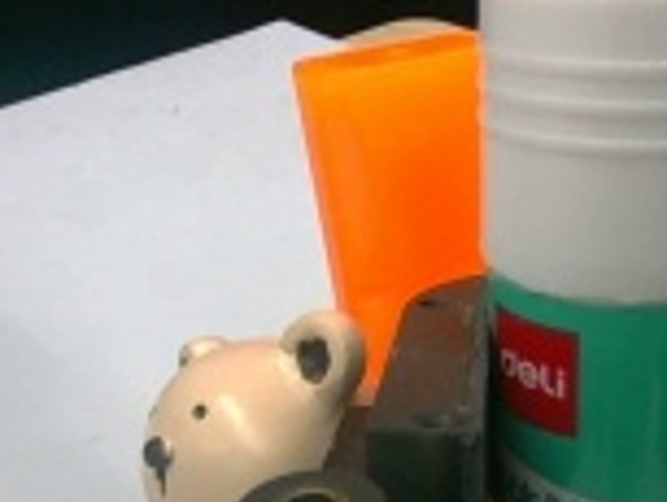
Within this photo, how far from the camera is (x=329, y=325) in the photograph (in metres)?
0.103

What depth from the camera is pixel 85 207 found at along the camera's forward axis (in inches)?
14.96

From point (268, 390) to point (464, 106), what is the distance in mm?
39

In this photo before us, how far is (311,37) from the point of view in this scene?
0.517 m

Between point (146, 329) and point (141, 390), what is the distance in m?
0.030

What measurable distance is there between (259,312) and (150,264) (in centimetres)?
5.3

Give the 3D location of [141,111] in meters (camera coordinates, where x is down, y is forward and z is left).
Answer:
(-0.062, 0.457, 0.083)

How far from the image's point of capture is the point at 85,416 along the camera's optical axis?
0.272m

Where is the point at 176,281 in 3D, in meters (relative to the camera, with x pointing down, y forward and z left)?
(0.010, 0.326, 0.049)

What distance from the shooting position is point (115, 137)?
0.434 metres

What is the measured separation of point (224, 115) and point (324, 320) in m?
0.349

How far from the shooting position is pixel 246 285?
316 mm

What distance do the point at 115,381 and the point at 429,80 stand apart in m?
0.195

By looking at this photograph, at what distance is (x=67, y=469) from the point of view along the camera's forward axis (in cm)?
25.4

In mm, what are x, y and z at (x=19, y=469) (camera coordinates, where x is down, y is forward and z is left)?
(56, 257, 77)

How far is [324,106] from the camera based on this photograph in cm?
11.1

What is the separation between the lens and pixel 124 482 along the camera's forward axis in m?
0.246
